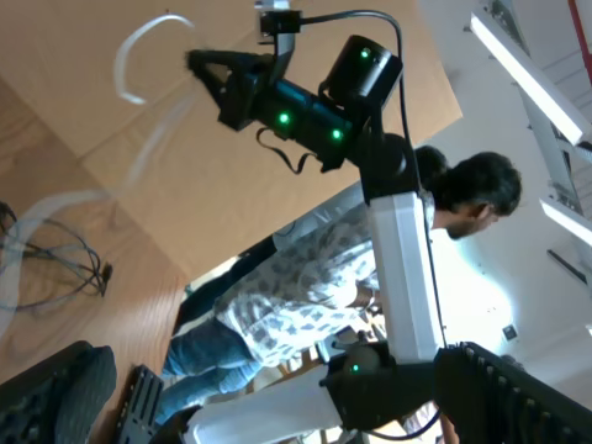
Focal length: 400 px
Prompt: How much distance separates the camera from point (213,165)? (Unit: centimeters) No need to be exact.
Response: 91 centimeters

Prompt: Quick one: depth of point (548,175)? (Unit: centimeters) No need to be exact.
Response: 367 centimeters

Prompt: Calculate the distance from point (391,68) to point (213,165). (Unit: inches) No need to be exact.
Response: 22 inches

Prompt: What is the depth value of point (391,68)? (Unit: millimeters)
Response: 426 millimeters

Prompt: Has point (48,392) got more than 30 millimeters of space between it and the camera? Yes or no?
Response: Yes

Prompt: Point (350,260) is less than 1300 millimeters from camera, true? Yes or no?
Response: Yes

